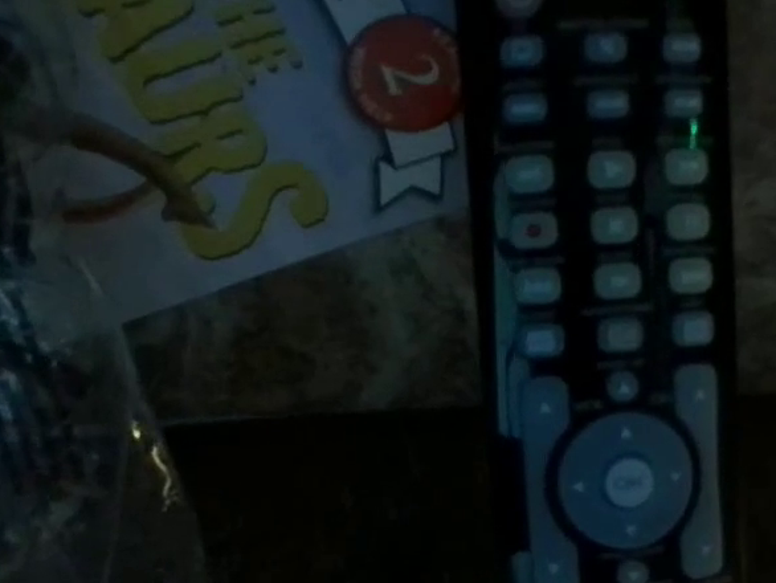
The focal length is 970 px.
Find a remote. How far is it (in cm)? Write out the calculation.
Position in the image: (588, 11)
Edges: (482, 356), (734, 346)
Size in the image = sqrt((734 - 482)^2 + (356 - 346)^2) = 252 px
Actual size: about 4.7 cm
Depth = focal length * actual size / size in the image = 970 * 4.7 / 252 = 18.1 cm
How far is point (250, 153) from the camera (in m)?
0.206
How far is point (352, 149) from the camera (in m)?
0.210
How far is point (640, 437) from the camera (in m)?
0.176
